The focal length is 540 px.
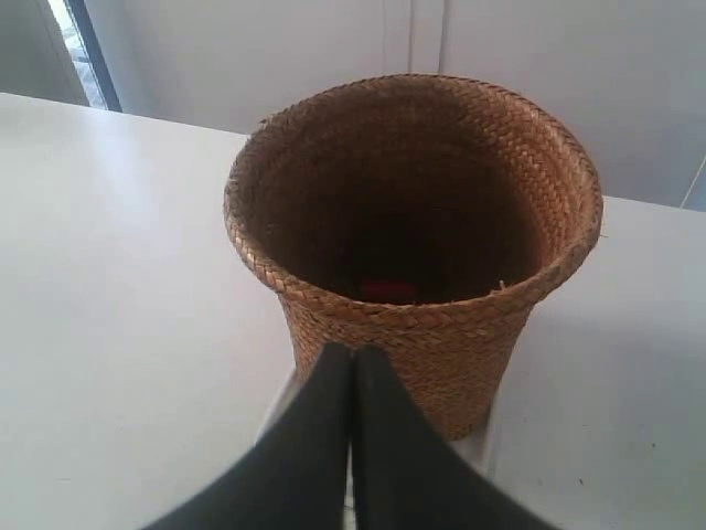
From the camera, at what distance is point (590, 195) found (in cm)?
33.7

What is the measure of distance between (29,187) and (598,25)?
2.873ft

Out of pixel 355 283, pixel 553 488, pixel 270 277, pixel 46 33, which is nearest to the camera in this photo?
pixel 270 277

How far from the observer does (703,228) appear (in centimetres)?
63.6

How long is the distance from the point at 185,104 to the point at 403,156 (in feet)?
3.292

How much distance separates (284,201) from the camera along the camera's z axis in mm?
436

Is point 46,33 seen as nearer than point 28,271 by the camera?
No

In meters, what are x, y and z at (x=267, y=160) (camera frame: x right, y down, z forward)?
(-0.063, -0.061, 0.408)

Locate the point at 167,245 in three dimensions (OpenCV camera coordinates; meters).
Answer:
(-0.231, 0.004, 0.682)

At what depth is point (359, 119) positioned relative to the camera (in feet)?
1.504

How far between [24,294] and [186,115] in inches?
32.65

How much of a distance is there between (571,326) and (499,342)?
242 millimetres

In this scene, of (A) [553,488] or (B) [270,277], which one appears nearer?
(B) [270,277]

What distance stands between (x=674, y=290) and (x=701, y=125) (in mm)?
441

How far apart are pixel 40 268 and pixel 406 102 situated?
492 mm

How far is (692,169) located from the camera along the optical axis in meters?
0.925

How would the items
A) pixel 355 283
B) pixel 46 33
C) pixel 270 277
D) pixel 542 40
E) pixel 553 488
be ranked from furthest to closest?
pixel 46 33 → pixel 542 40 → pixel 355 283 → pixel 553 488 → pixel 270 277

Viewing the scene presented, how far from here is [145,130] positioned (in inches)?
34.99

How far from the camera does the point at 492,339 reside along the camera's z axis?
1.086 ft

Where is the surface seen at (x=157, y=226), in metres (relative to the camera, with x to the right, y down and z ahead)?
(-0.253, -0.020, 0.709)

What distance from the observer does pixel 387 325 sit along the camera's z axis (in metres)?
0.284

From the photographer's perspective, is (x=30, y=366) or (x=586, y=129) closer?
(x=30, y=366)

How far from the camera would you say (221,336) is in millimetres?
575
